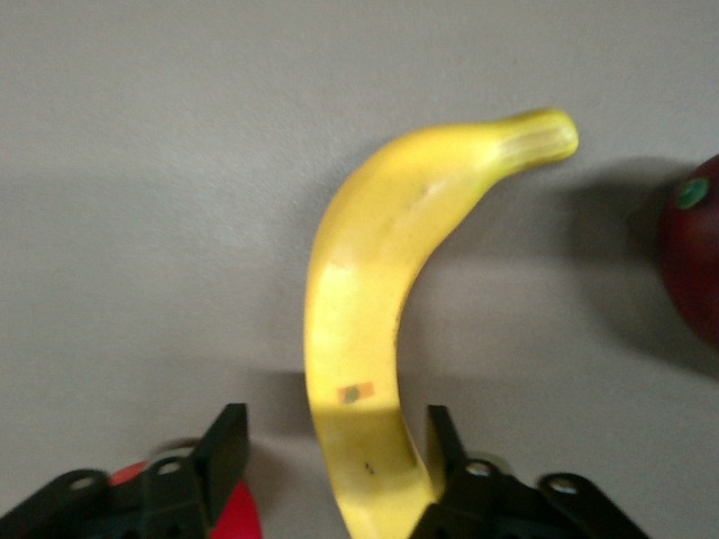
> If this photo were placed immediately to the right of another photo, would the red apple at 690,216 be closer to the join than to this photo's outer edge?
no
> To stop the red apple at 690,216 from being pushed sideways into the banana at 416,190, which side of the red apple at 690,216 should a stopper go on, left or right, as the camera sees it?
left
